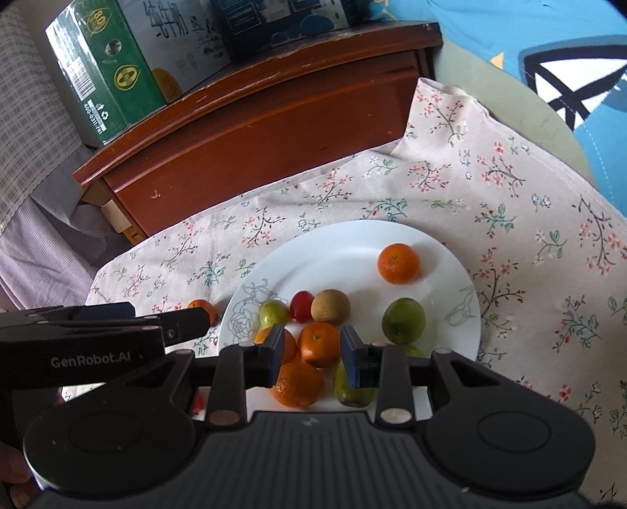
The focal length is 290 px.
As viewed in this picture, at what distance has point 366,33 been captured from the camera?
22.7 cm

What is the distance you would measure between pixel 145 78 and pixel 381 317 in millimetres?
331

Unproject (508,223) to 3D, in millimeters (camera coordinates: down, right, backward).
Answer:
(-37, 182, -221)

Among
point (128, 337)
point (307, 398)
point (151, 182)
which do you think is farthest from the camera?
point (151, 182)

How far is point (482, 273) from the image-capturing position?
8.25 inches

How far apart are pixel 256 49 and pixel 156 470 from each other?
59.0cm

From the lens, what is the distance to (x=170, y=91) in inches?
10.24

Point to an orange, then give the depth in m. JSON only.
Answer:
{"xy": [318, 344], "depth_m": 0.188}

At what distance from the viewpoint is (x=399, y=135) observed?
0.334 m

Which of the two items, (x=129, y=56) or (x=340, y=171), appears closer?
(x=129, y=56)

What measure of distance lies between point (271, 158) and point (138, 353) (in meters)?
0.296

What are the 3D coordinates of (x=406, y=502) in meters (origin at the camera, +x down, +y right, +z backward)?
(0.039, 0.016, -0.033)

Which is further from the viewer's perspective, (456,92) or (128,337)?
(456,92)

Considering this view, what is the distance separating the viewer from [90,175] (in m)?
0.293

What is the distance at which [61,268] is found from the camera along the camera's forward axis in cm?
44.7

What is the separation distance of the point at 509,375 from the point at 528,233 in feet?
0.411

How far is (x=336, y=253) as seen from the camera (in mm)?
266

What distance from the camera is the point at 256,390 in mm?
197
